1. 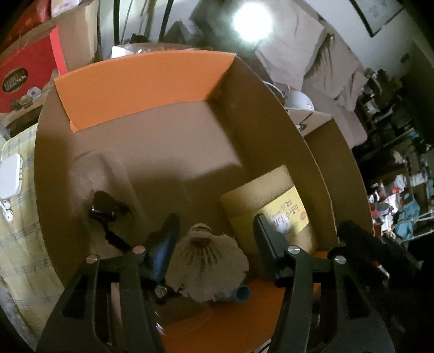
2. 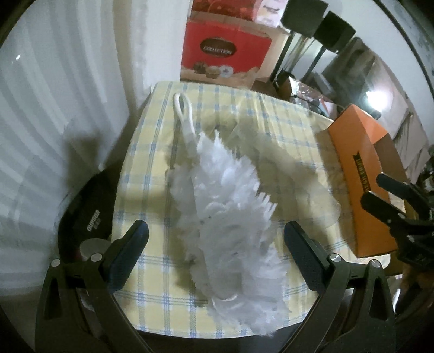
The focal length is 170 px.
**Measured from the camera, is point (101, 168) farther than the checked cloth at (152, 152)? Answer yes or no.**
Yes

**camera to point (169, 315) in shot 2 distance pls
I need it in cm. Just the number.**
13.3

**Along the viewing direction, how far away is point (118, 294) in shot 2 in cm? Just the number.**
13.1

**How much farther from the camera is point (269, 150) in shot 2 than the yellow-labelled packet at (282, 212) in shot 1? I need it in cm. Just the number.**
8.4

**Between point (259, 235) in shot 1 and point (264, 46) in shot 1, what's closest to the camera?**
point (259, 235) in shot 1

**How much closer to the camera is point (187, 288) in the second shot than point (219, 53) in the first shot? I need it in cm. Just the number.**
2.6

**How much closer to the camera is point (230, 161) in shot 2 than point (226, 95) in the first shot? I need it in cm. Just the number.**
9.3

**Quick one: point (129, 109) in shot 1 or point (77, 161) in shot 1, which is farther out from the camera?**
point (129, 109) in shot 1

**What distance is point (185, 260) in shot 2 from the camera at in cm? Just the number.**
16.6

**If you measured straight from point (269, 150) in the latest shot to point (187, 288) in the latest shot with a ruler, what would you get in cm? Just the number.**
22.1

